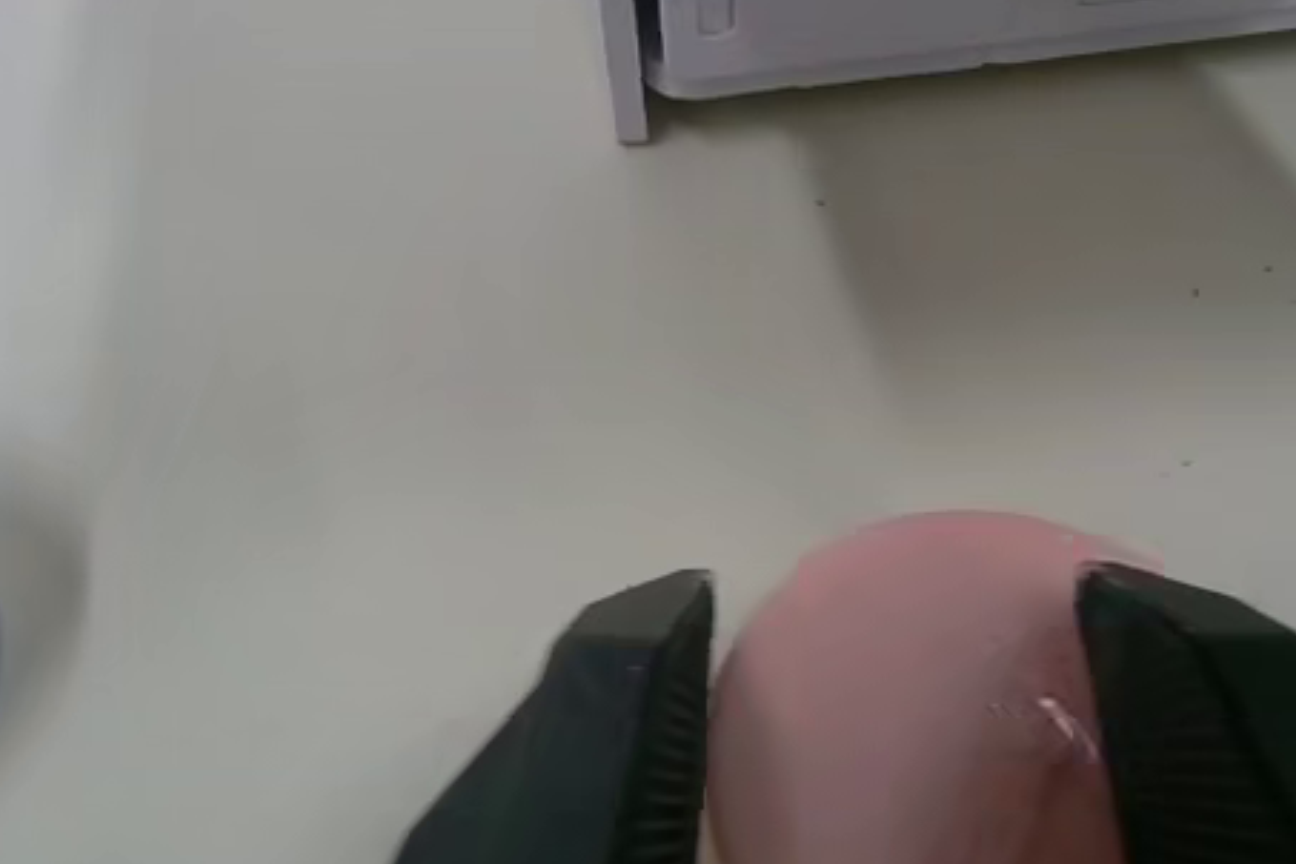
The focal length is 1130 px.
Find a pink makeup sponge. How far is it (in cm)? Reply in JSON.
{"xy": [931, 833], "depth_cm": 8.4}
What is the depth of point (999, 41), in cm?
17.5
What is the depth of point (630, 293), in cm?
15.8
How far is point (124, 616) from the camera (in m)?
0.125
